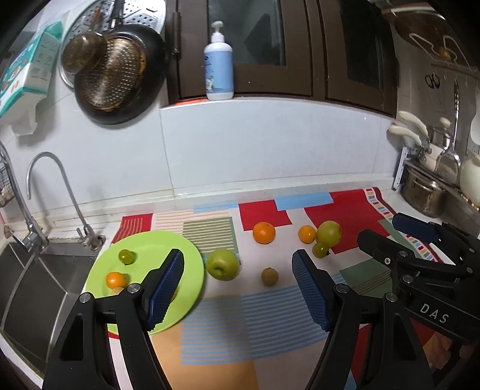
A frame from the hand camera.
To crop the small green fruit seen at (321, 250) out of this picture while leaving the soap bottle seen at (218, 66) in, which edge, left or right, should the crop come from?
Right.

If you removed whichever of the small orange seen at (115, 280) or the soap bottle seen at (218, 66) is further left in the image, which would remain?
The soap bottle.

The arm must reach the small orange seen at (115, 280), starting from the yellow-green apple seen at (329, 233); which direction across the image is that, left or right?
Left.

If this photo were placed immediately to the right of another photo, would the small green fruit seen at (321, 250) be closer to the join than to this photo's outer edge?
No.

